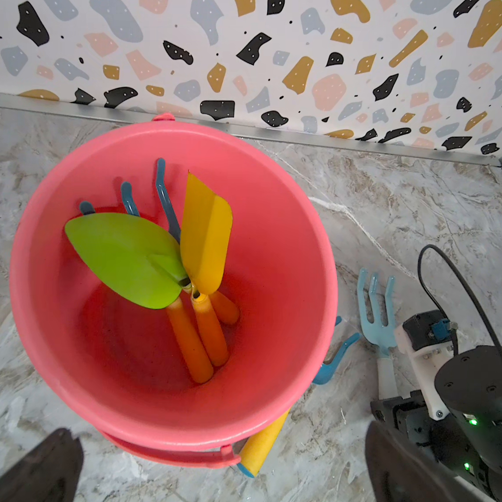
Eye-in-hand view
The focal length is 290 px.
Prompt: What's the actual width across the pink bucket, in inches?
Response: about 7.9 inches

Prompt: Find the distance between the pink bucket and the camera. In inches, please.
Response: about 8.7 inches

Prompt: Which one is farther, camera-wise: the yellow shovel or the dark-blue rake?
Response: the dark-blue rake

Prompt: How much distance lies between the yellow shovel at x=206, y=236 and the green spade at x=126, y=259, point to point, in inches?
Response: about 2.5 inches

